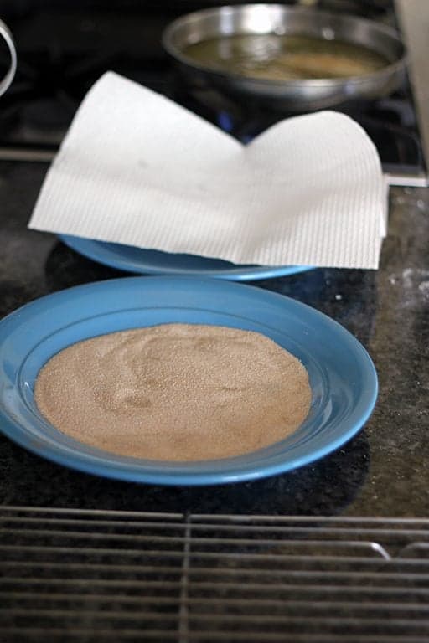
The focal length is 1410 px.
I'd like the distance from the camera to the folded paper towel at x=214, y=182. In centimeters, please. 122.2cm from the camera.
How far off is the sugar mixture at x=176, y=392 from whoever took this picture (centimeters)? I'd estimate 91.6cm.
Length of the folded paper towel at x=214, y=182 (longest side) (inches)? Roughly 11.0in at its longest.
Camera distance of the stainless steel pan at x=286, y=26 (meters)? 1.578m or so.
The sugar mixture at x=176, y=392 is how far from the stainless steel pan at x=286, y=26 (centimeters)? My estimate is 76.9cm.
